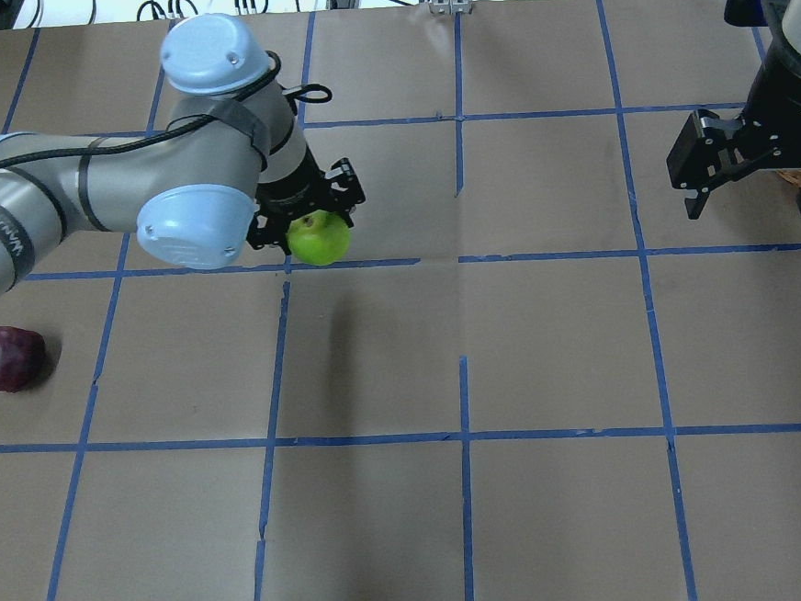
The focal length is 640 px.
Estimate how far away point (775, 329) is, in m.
0.821
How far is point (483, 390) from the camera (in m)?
0.805
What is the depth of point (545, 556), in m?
0.723
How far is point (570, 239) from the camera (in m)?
0.886
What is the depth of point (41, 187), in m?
0.473
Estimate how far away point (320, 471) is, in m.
0.775
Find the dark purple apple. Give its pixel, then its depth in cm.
(6, 357), 79.0 cm
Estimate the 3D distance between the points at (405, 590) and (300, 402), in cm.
25.3
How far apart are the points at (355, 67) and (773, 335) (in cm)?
73.2
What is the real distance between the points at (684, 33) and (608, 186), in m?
0.323
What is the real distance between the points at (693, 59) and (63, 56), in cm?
103.8
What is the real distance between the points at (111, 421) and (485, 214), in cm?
56.0
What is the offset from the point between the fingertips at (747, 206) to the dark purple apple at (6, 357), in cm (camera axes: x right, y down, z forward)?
-79.3, 16.2, 25.4
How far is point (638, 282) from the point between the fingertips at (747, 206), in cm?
33.0
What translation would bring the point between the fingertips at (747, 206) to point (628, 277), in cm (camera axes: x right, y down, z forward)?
-0.7, 6.3, 32.5
